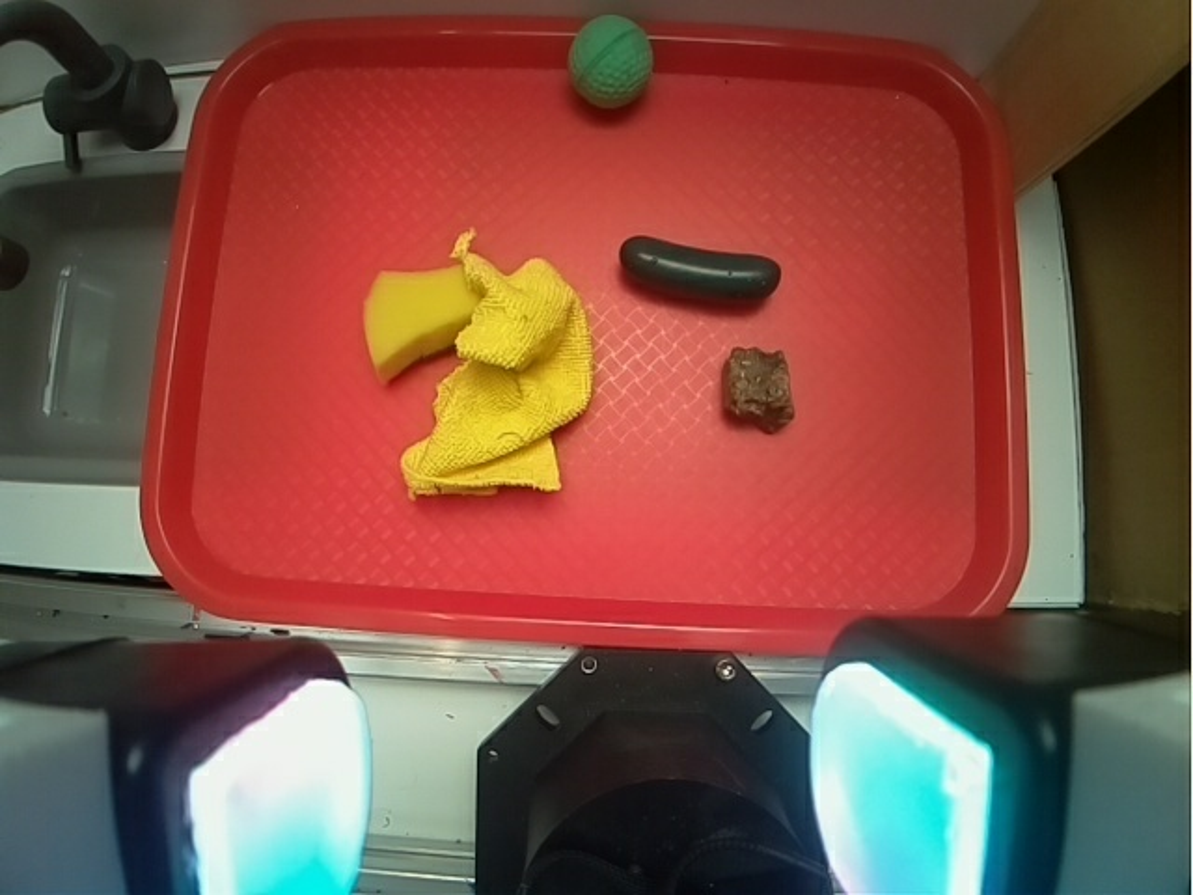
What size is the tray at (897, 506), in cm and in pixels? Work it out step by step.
Physical span ≈ 41.3 cm
Edges: (162, 315), (1021, 351)
Apparent span = √((1021 - 162)² + (351 - 315)²) = 860 px
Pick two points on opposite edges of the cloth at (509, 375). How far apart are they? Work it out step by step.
Physical span ≈ 10.4 cm
Edges: (480, 492), (538, 259)
Apparent span = √((538 - 480)² + (492 - 259)²) = 240 px
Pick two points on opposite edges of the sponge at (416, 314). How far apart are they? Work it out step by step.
Physical span ≈ 4.4 cm
Edges: (393, 270), (437, 353)
Apparent span = √((437 - 393)² + (353 - 270)²) = 94 px
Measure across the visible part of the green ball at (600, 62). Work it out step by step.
Physical span ≈ 4.0 cm
Edges: (569, 62), (653, 62)
Apparent span = 653 - 569 = 84 px
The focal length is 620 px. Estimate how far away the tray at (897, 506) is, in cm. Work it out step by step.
Depth = focal length × physical span / apparent span = 620 × 41.3 / 860 = 29.8 cm
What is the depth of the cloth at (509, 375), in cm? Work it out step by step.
Depth = focal length × physical span / apparent span = 620 × 10.4 / 240 = 26.9 cm
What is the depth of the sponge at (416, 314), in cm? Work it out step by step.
Depth = focal length × physical span / apparent span = 620 × 4.4 / 94 = 29.0 cm
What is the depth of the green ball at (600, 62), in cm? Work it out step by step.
Depth = focal length × physical span / apparent span = 620 × 4.0 / 84 = 29.5 cm
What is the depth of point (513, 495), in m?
0.290
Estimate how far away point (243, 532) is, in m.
0.292
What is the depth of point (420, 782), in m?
0.281
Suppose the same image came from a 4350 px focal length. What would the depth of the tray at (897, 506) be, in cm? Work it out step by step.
Depth = focal length × physical span / apparent span = 4350 × 41.3 / 860 = 208.9 cm
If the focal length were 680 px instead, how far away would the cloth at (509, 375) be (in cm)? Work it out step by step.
Depth = focal length × physical span / apparent span = 680 × 10.4 / 240 = 29.5 cm
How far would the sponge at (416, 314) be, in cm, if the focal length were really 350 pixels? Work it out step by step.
Depth = focal length × physical span / apparent span = 350 × 4.4 / 94 = 16.4 cm
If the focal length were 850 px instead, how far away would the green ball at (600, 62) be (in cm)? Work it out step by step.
Depth = focal length × physical span / apparent span = 850 × 4.0 / 84 = 40.5 cm
